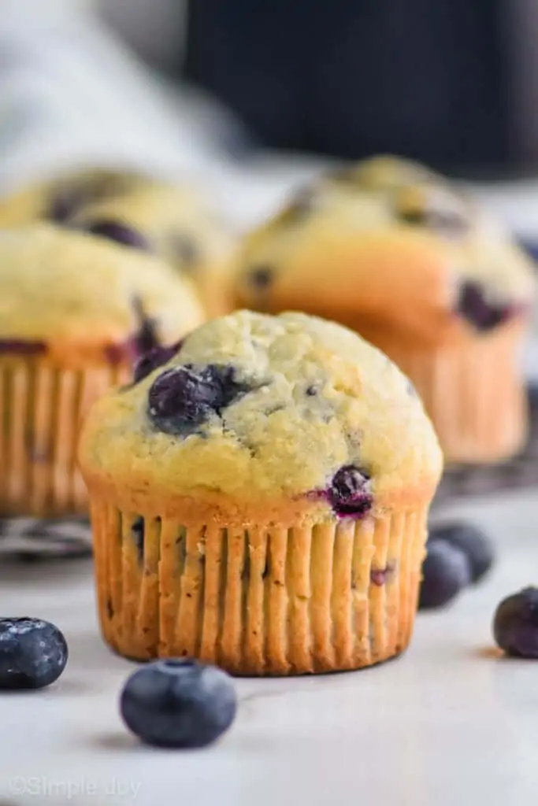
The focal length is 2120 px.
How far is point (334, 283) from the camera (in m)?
0.550
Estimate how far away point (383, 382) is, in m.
0.407
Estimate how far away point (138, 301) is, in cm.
49.6
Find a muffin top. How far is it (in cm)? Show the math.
Pixel: (264, 424)
Endpoints: (85, 427), (428, 424)
Span in pixels = sqrt((428 - 85)**2 + (427 - 424)**2) = 343 px
True span ~ 6.4 cm
Depth = focal length * true span / span in pixels = 2120 * 6.4 / 343 = 39.6 cm
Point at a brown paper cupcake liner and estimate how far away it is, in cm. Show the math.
Pixel: (259, 591)
Endpoints: (97, 586), (416, 593)
Span in pixels = sqrt((416 - 97)**2 + (593 - 586)**2) = 319 px
True span ~ 6.0 cm
Depth = focal length * true span / span in pixels = 2120 * 6.0 / 319 = 39.9 cm
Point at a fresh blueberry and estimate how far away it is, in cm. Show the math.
Pixel: (178, 704)
Endpoints: (120, 704), (236, 703)
Span in pixels = sqrt((236 - 120)**2 + (704 - 703)**2) = 116 px
True span ~ 1.9 cm
Depth = focal length * true span / span in pixels = 2120 * 1.9 / 116 = 34.7 cm
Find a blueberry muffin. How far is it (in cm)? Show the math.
Pixel: (260, 498)
Endpoints: (198, 656), (334, 324)
Span in pixels = sqrt((334 - 198)**2 + (656 - 324)**2) = 359 px
True span ~ 6.7 cm
Depth = focal length * true span / span in pixels = 2120 * 6.7 / 359 = 39.6 cm
